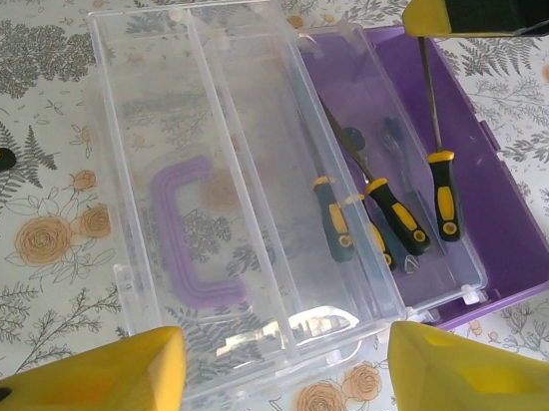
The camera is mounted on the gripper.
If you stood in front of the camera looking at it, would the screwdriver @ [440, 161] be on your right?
no
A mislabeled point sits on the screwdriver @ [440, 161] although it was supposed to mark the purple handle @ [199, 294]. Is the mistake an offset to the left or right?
right
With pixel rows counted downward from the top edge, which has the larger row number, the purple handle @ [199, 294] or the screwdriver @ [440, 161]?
the purple handle
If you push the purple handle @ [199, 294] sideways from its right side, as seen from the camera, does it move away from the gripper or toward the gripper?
away from the gripper
